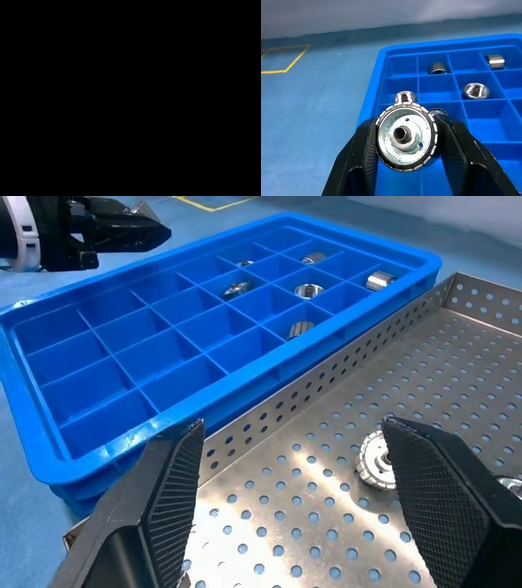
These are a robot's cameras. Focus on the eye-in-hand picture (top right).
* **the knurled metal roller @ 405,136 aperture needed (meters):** 0.032
